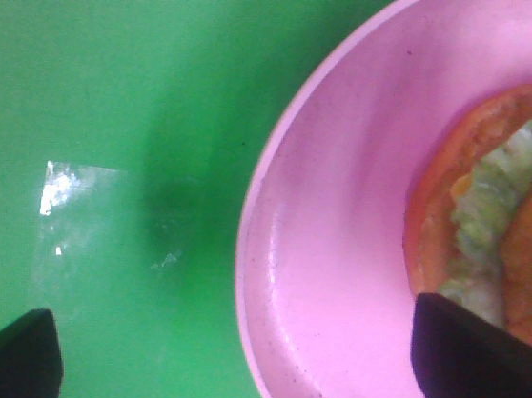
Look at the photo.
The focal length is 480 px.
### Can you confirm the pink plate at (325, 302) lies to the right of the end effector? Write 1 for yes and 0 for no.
1

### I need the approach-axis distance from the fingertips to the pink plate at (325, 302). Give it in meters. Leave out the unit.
0.065

